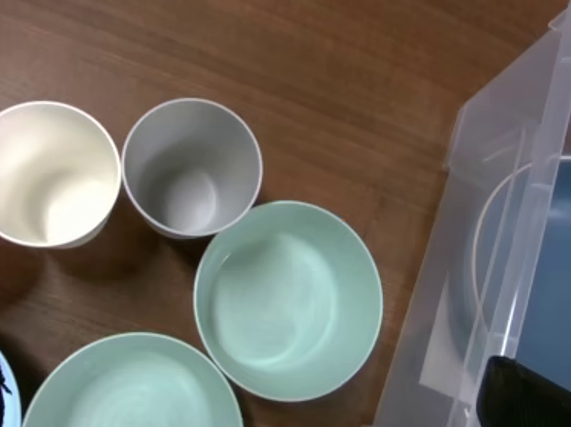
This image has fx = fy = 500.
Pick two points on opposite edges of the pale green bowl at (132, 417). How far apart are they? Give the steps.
Physical span ≈ 11.3 cm
Edges: (31, 406), (238, 406)
Apparent span = 238 - 31 = 207 px
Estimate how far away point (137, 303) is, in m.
0.327
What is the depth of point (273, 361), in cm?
33.4
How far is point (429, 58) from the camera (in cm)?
41.7
